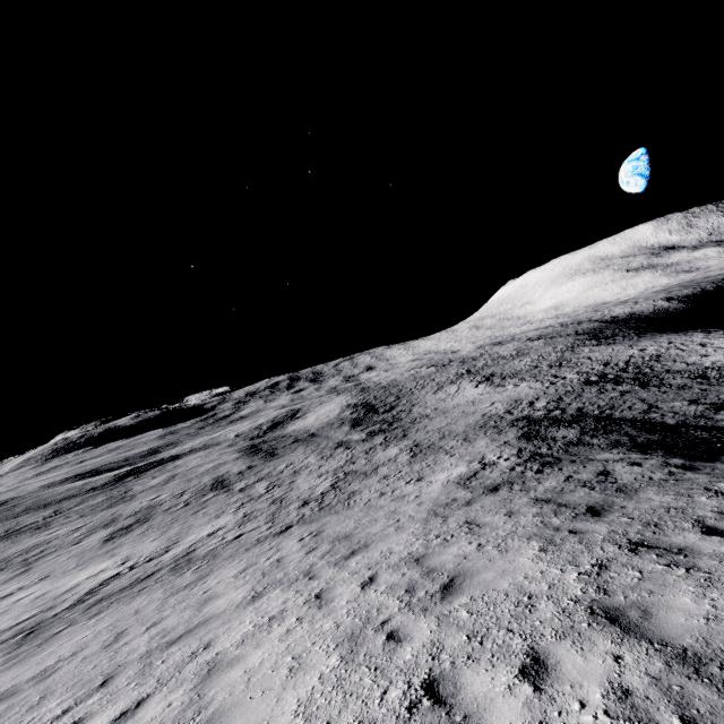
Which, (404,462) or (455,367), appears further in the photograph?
(455,367)

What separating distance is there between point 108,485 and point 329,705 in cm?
5688

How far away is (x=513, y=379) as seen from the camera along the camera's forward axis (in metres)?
48.2

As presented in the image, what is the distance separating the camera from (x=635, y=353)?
4209 centimetres

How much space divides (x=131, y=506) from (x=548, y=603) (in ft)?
124

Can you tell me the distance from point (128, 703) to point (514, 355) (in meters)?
67.9

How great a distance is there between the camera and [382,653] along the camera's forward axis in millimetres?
4672

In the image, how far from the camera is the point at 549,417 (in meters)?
25.8

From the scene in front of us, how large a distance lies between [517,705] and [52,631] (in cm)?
1449

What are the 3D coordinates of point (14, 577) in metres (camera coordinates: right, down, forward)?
(-20.49, 12.70, 21.33)

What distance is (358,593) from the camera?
6840mm

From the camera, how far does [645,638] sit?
3.61m

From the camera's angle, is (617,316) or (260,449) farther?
(617,316)

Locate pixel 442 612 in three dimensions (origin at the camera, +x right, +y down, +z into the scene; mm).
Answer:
(1174, 3637, 5254)

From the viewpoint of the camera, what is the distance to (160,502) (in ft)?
102

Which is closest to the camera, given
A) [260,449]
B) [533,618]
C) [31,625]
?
[533,618]

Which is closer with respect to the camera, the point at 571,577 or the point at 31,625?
the point at 571,577

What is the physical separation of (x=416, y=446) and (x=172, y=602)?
19.0 meters

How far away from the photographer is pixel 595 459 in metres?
13.6

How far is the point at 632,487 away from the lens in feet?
29.9

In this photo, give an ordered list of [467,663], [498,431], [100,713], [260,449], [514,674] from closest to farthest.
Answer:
[514,674], [467,663], [100,713], [498,431], [260,449]

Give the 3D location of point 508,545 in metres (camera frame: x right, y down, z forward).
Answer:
(2.85, 3.57, 7.04)

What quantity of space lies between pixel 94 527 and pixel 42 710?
28004 mm
